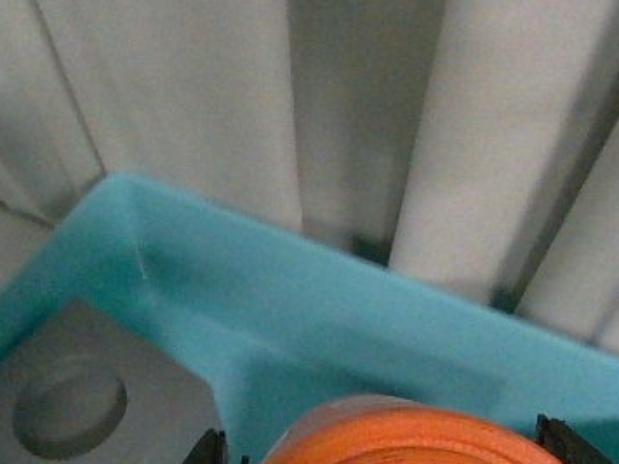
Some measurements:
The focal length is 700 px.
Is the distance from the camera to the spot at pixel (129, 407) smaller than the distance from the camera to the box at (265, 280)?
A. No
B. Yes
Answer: B
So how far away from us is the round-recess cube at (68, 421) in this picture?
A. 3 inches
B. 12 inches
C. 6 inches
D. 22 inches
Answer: B
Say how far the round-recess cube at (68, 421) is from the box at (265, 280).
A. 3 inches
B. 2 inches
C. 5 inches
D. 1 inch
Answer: C
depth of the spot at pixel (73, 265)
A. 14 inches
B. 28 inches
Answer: A
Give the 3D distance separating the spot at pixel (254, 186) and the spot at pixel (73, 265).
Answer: 4 inches
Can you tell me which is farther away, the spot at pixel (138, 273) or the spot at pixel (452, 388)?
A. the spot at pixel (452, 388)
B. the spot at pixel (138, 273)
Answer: B
